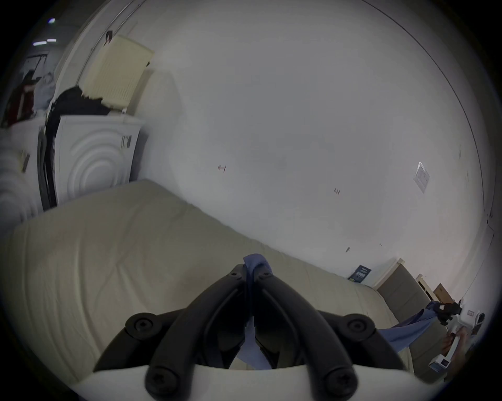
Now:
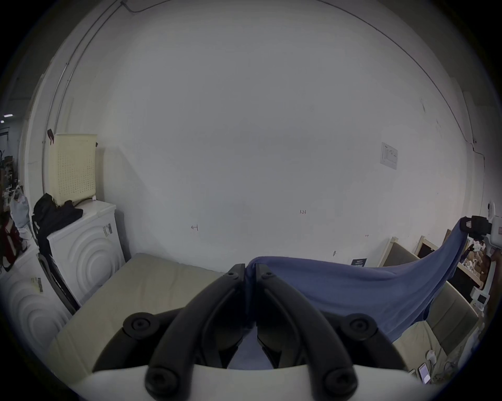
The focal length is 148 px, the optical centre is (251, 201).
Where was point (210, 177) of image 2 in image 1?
[259, 122]
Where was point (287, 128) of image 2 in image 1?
[345, 108]
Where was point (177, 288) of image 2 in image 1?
[177, 224]
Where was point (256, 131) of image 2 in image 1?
[318, 99]
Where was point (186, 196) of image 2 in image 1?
[225, 133]
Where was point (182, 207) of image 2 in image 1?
[216, 144]
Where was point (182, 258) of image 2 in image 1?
[191, 200]
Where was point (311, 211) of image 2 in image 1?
[344, 195]
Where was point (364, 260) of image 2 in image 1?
[368, 270]
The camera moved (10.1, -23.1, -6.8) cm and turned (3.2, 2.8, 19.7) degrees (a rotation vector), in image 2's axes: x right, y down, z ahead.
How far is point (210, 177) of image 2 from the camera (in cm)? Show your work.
Match in image 1: (259, 122)
Lens distortion: too large to triangulate
Depth ≈ 81.3 cm
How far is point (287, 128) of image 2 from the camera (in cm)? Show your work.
Match in image 1: (345, 108)
Lens distortion: too large to triangulate
Depth ≈ 74.4 cm
